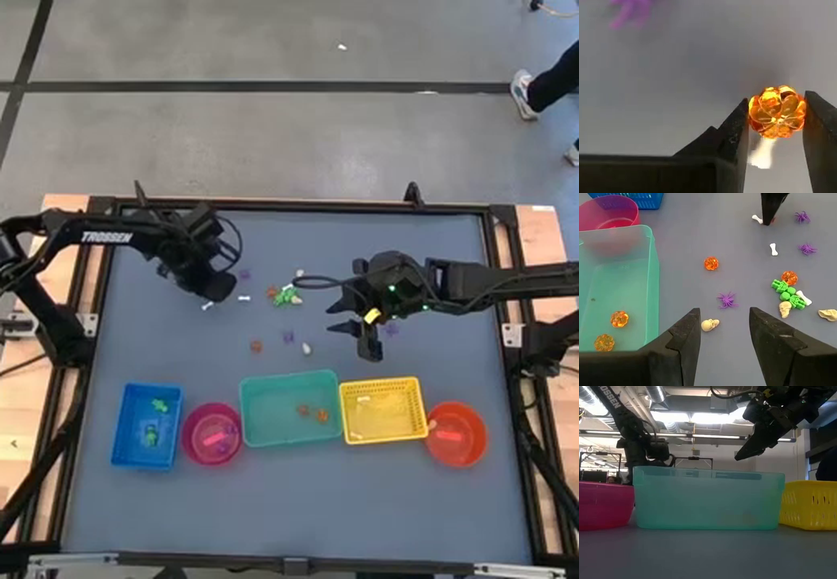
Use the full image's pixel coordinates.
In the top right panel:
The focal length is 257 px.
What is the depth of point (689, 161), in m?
0.036
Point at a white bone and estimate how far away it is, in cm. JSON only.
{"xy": [761, 152], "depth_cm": 12.0}
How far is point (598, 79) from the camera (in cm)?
9.4
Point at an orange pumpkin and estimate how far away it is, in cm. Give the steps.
Location: (778, 112)
Endpoints: (774, 87), (780, 137)
Apparent span = √((780 - 774)² + (137 - 87)²) = 50 px
Physical span ≈ 1.9 cm
Distance = focal length · physical span / apparent span = 257 · 1.9 / 50 = 9.8 cm
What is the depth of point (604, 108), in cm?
9.7
